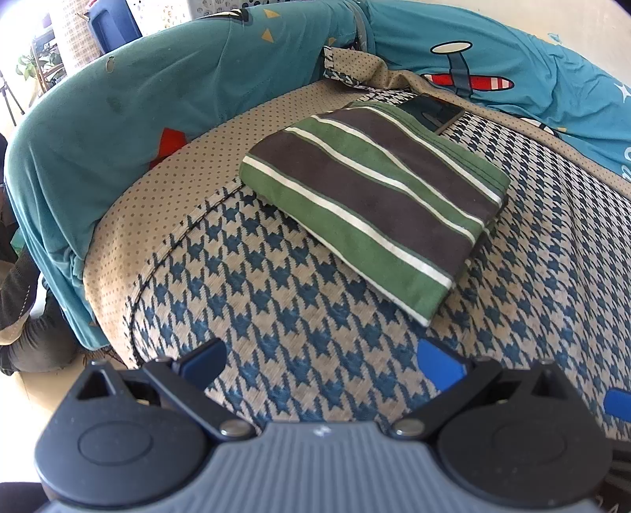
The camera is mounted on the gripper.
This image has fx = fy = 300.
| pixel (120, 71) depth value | 17 centimeters |
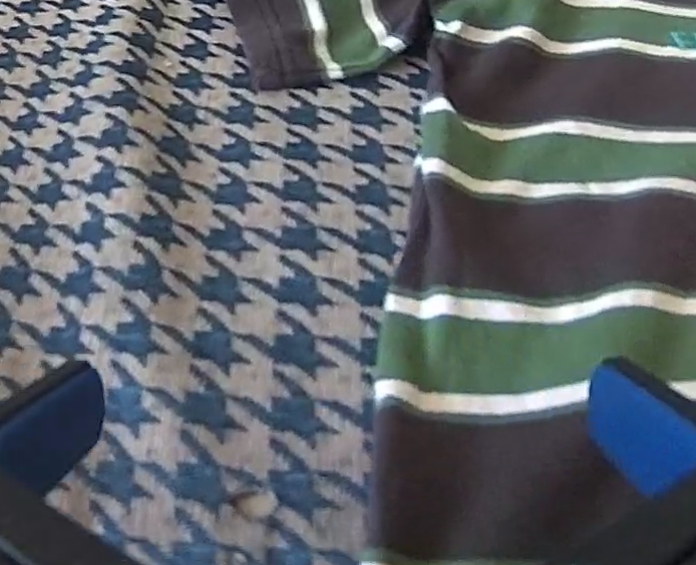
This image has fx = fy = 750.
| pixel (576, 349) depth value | 21 centimeters |
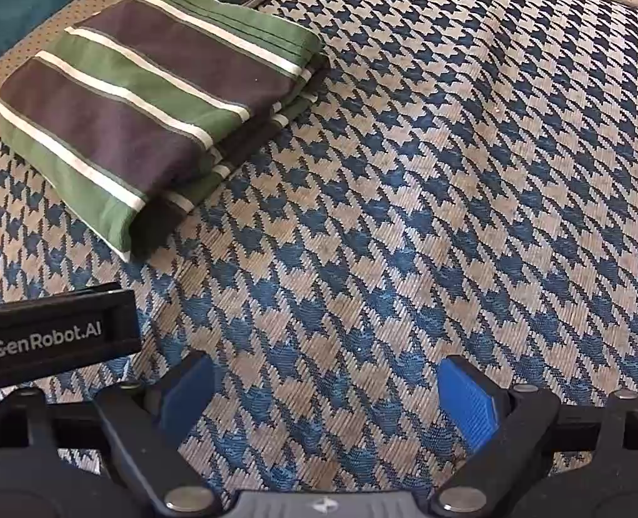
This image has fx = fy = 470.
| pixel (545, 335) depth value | 19 centimeters |
